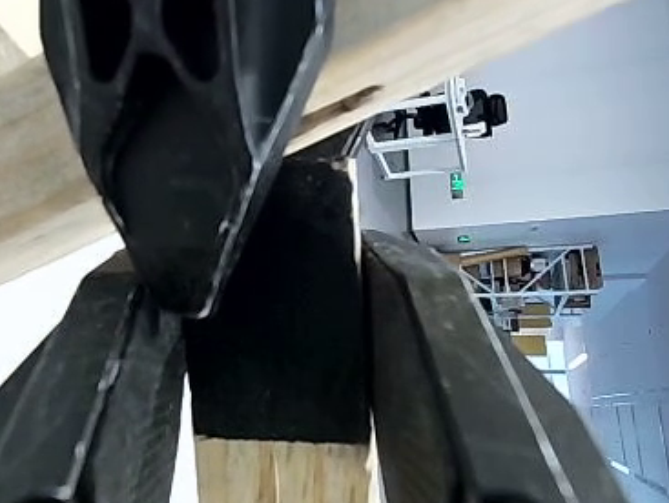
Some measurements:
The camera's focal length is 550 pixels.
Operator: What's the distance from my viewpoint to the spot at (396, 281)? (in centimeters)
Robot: From where the picture was taken, the spot at (396, 281) is about 7.8 cm away.
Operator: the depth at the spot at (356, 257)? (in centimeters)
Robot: Along the camera's viewing axis, the spot at (356, 257) is 8.3 cm out.
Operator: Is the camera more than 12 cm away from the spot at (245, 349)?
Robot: nope
